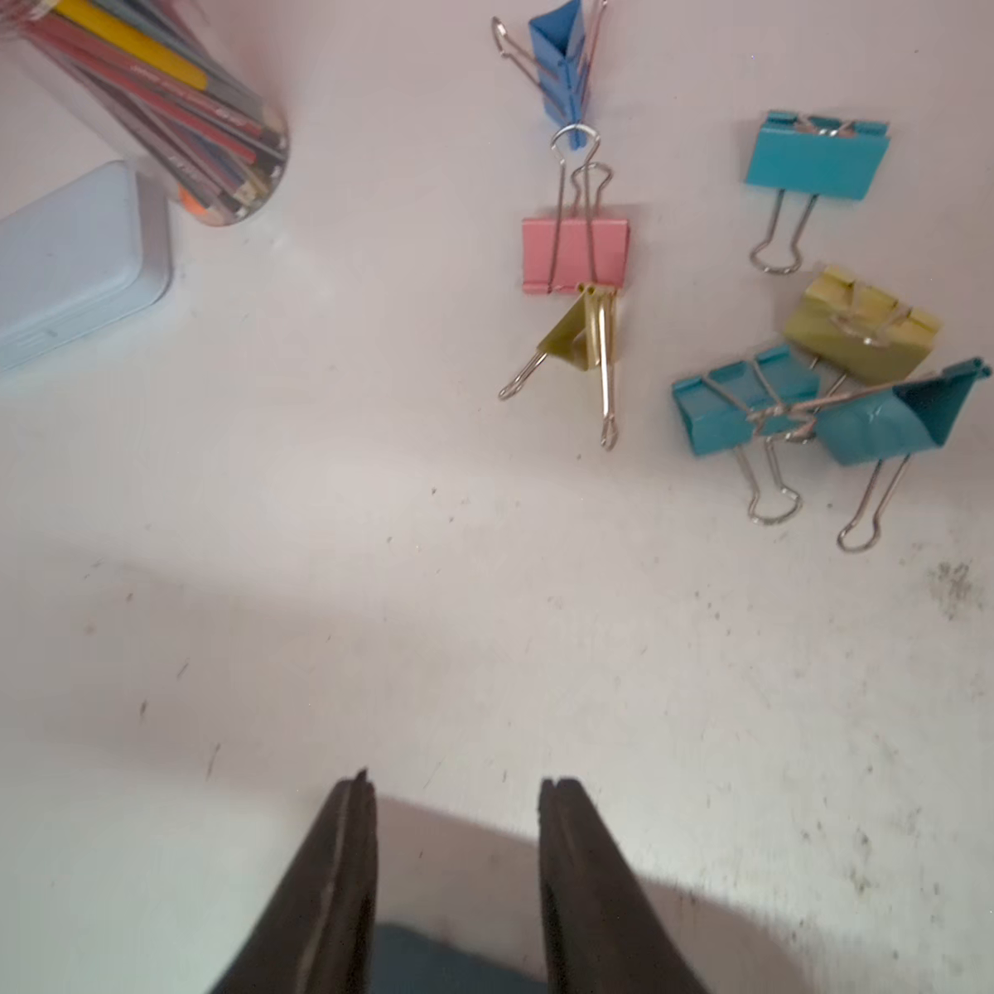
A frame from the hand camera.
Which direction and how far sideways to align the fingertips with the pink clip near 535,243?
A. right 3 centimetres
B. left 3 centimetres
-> A
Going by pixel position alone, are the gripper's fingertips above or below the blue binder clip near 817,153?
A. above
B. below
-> B
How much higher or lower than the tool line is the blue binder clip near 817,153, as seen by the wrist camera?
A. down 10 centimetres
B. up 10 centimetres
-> B
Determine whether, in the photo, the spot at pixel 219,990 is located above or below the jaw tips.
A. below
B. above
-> A
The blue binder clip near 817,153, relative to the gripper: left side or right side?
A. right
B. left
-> A
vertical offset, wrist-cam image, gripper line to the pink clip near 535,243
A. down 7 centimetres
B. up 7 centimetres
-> B
